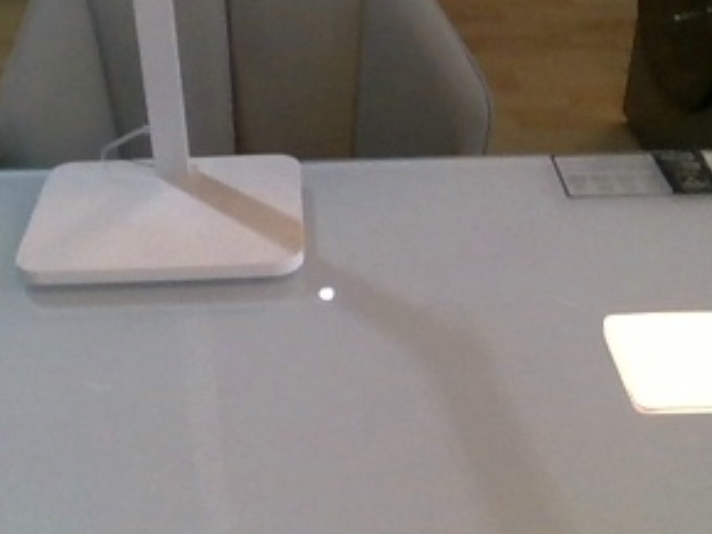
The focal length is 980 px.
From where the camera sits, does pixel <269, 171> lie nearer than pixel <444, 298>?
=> No.
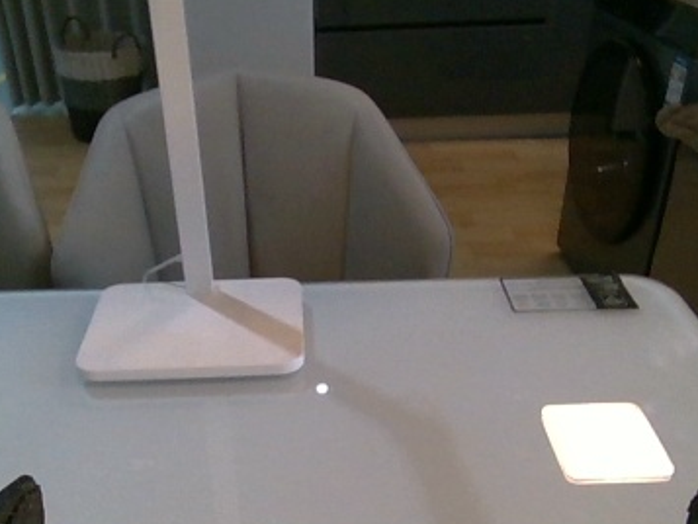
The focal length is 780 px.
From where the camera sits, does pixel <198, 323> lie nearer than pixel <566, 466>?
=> No.
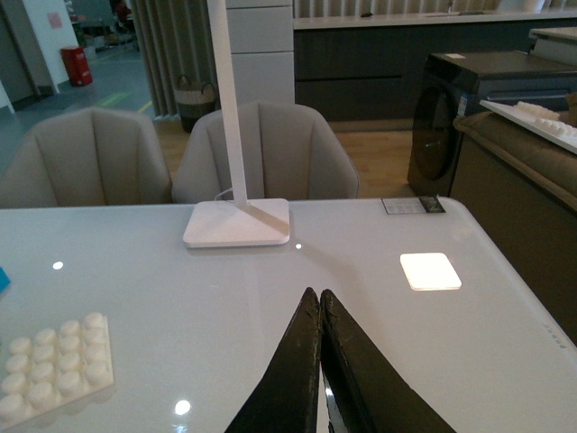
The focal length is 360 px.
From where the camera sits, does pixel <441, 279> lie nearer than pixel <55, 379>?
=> No.
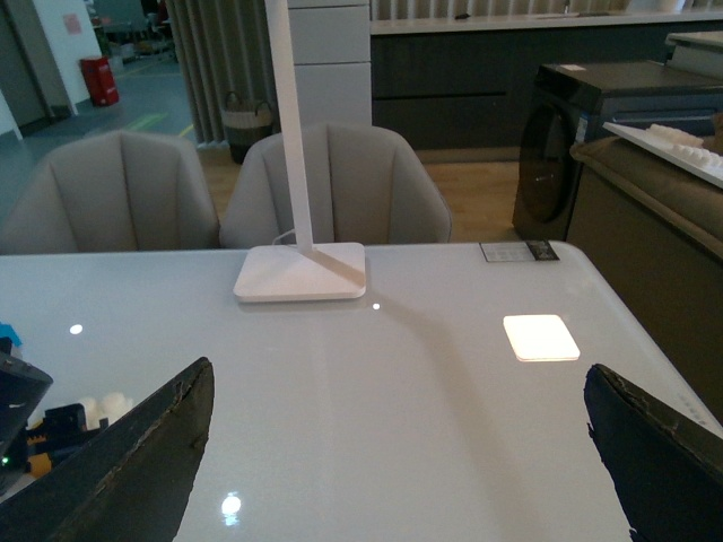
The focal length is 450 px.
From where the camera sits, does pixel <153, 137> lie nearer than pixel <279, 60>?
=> No.
